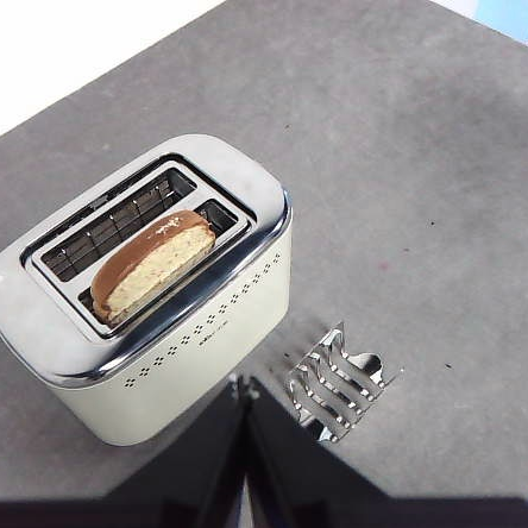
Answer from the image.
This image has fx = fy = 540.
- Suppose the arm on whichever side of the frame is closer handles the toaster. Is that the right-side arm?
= no
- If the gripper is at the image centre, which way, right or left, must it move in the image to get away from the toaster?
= right
